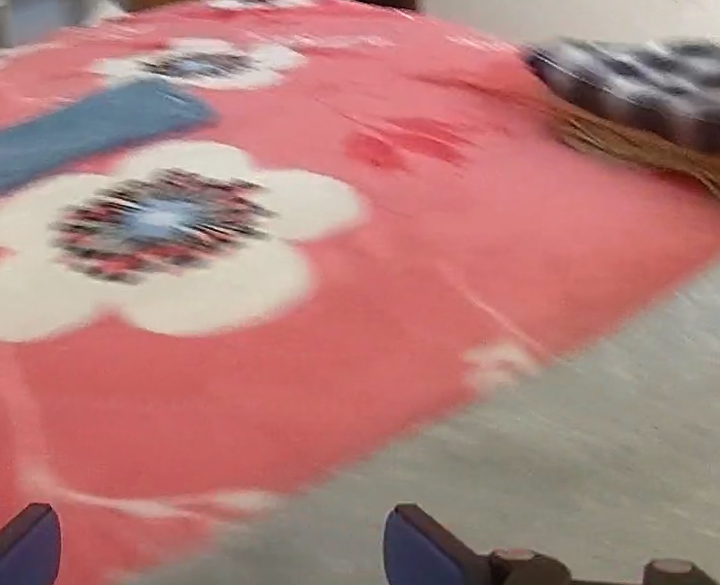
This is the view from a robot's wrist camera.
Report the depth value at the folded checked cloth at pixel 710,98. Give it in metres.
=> 0.453 m
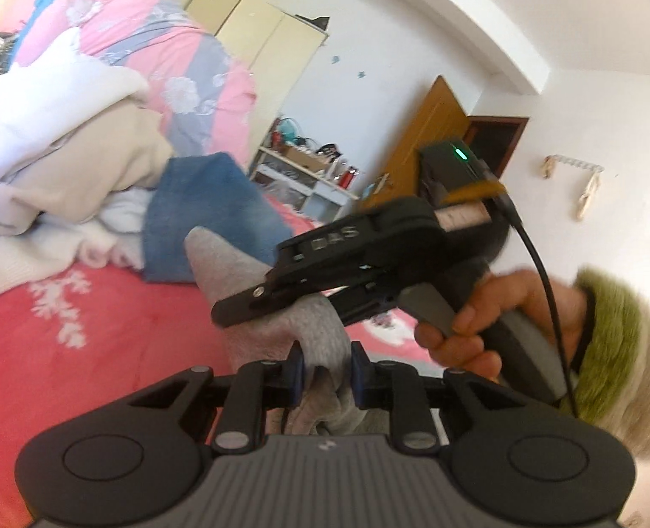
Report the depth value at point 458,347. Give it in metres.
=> 0.164 m
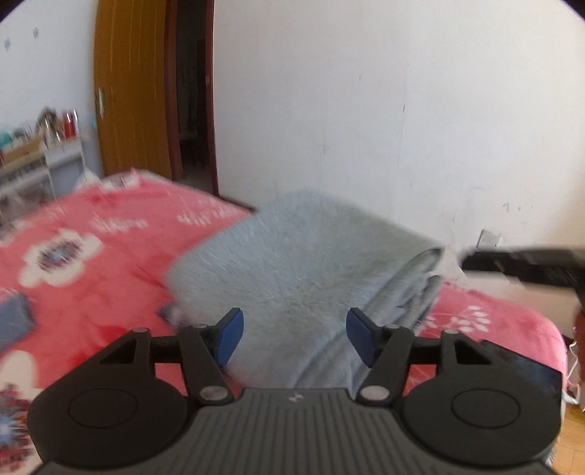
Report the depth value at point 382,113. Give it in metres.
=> 1.019 m
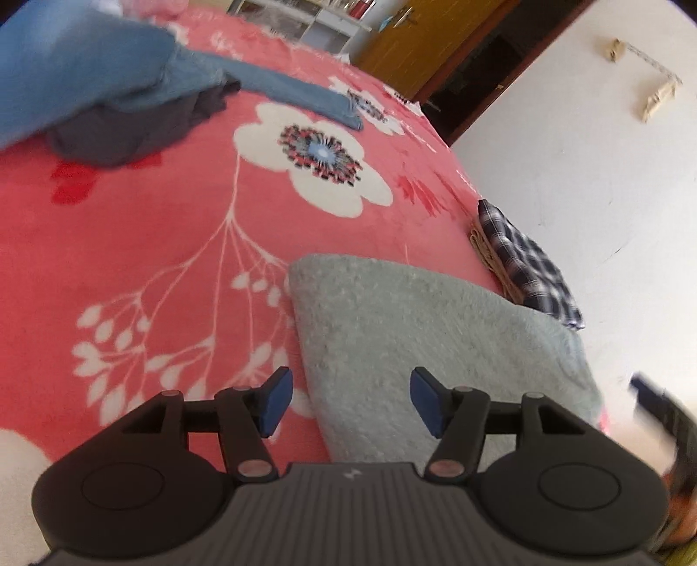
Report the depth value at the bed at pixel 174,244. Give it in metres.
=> 0.212 m
